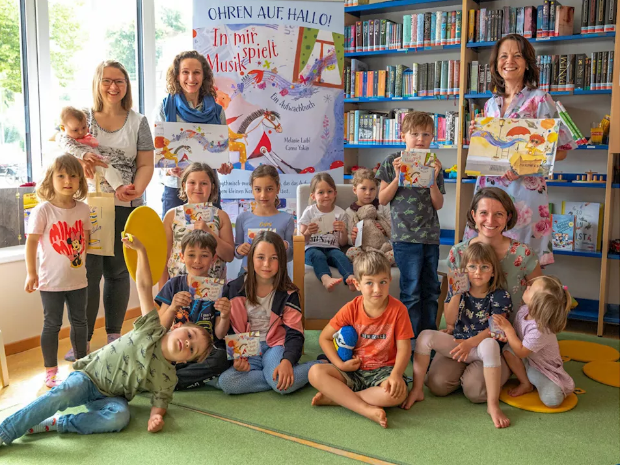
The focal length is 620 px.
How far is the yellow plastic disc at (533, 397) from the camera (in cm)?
263.3
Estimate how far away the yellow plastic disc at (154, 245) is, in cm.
270.5
